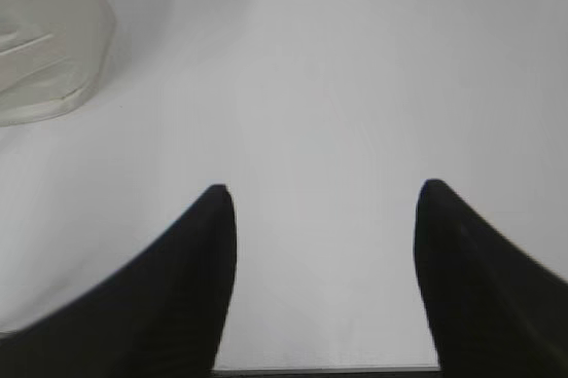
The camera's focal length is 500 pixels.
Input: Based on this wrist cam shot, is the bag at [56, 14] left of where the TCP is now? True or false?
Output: true
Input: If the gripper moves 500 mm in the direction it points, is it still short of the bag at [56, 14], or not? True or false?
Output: false
